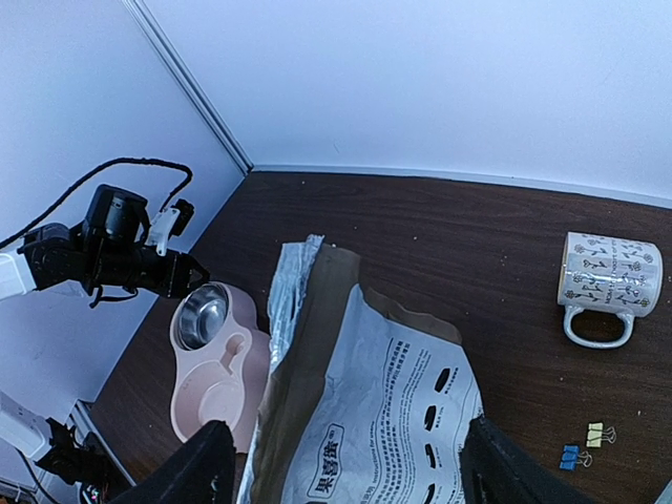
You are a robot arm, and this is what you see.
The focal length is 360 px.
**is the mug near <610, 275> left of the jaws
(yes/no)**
No.

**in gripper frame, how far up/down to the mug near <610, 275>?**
Down: 6.0 cm.

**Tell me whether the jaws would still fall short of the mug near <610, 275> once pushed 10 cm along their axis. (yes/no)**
Yes.

